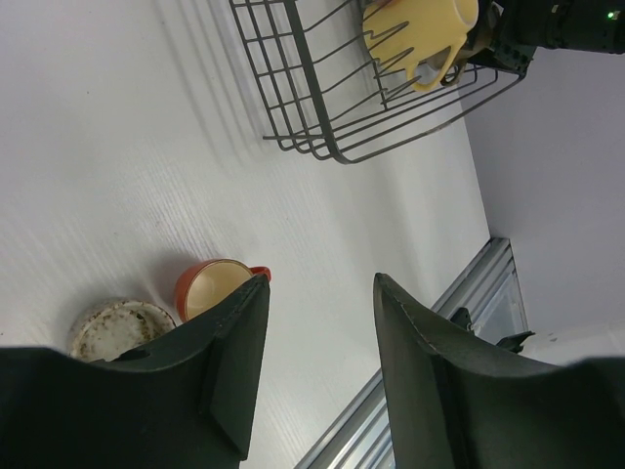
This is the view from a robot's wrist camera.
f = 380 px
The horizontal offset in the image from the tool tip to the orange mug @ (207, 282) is 0.086 m left.
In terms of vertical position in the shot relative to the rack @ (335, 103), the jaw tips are further down.
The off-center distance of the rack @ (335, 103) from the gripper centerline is 0.016 m right.
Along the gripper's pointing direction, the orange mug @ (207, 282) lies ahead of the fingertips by 0.078 m.
